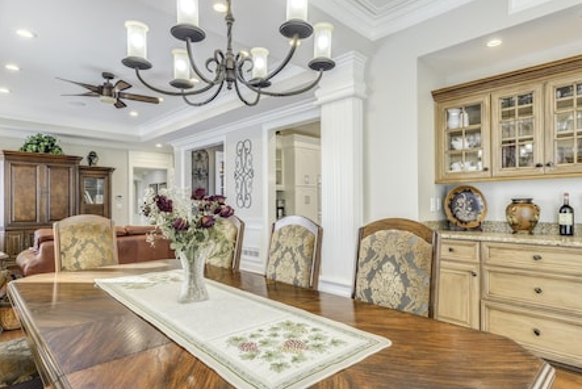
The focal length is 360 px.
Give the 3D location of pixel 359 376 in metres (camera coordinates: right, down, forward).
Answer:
(0.18, 0.47, 0.91)

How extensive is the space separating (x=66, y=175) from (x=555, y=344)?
23.3 ft

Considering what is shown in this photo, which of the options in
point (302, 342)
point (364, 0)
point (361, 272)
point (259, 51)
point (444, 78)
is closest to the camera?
point (302, 342)

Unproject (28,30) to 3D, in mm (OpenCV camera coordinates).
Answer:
(-2286, -1423, 3221)

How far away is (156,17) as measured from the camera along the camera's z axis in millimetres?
3003

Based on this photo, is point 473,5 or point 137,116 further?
point 137,116

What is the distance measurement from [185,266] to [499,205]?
276cm

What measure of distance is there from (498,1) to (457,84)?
0.73m

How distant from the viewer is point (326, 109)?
3.38m

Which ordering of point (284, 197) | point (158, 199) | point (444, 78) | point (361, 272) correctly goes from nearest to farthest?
point (158, 199)
point (361, 272)
point (444, 78)
point (284, 197)

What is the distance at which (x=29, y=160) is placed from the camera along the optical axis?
19.6ft

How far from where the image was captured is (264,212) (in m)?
5.07

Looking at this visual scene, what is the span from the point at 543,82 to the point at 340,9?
1598 millimetres

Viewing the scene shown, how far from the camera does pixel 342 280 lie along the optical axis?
10.3ft

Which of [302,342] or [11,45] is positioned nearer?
[302,342]

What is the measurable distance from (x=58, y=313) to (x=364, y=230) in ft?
4.69

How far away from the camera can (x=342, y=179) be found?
3.22 metres

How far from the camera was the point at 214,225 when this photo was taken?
1.58 meters

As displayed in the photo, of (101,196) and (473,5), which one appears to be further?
(101,196)

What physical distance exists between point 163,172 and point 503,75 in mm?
8212

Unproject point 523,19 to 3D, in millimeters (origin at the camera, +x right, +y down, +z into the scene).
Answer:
(1533, -1152, 2324)

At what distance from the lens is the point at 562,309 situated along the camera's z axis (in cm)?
224

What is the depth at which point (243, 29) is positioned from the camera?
8.71 ft
